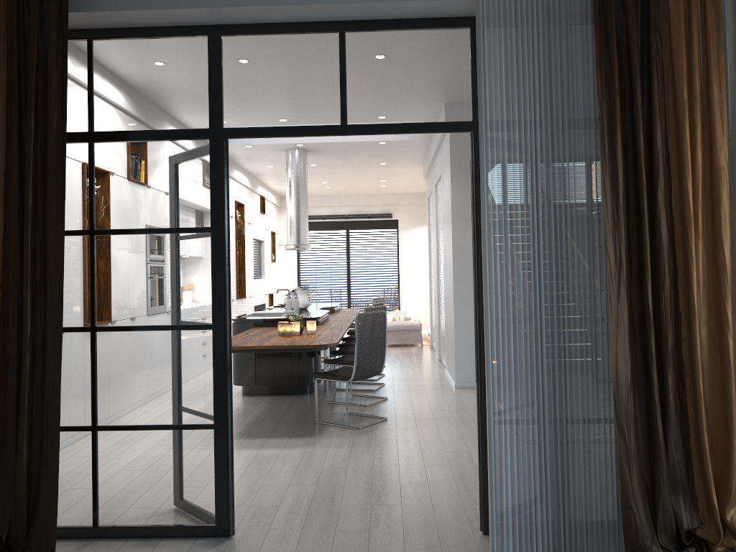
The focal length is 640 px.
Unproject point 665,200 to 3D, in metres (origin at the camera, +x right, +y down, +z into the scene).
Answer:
(1.39, -0.27, 2.99)

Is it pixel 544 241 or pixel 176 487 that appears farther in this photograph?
pixel 176 487

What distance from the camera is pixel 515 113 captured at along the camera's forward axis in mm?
3077

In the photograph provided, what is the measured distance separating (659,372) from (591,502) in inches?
27.5

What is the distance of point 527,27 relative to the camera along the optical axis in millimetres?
3103

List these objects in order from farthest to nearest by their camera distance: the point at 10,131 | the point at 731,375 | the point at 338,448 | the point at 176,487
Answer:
the point at 338,448
the point at 176,487
the point at 10,131
the point at 731,375

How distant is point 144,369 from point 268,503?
45.2 inches

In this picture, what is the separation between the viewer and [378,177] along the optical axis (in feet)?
43.1

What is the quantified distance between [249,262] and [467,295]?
598cm

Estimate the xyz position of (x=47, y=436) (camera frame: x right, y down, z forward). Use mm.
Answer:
(-1481, 818, 2941)

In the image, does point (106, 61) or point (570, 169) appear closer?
point (570, 169)

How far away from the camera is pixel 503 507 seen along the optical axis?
302 cm

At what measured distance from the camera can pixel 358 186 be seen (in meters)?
14.5

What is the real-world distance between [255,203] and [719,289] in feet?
35.9

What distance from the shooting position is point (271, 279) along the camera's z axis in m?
14.7

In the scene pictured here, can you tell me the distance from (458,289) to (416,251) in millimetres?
8406

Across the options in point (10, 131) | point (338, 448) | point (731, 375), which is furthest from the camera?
point (338, 448)

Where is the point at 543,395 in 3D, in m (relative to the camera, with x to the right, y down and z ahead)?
(0.84, 0.65, 3.06)

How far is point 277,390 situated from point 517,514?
15.0 ft

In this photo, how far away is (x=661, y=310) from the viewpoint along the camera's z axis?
2.96 meters

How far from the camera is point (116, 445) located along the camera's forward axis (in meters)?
3.36

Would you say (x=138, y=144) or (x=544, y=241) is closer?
(x=544, y=241)

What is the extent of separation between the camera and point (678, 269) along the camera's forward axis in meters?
3.00
